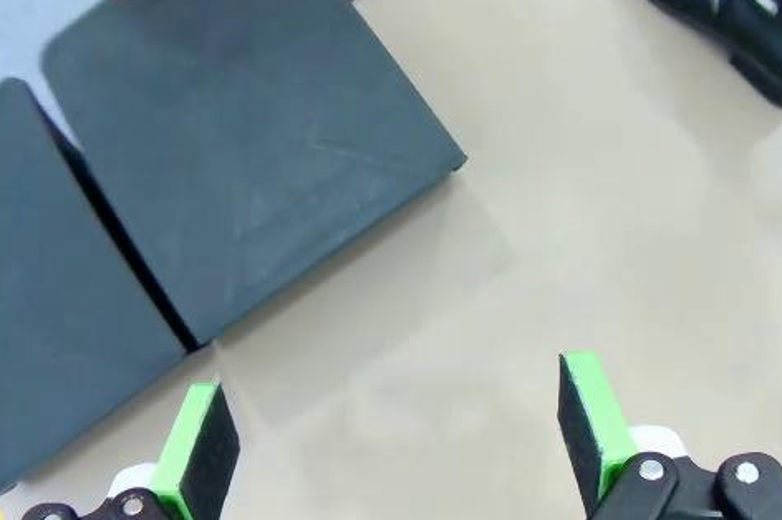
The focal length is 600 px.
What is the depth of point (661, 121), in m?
0.448
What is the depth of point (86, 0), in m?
1.816
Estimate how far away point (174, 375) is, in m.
0.426
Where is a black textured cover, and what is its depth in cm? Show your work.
Location: (244, 120)
Edge pixels: (111, 202), (365, 25)
Span in the image = sqrt((365 - 111)^2 + (202 - 25)^2) = 310 px
Actual span ≈ 21.3 cm
Depth = focal length * actual span / span in the image = 600 * 21.3 / 310 = 41.2 cm
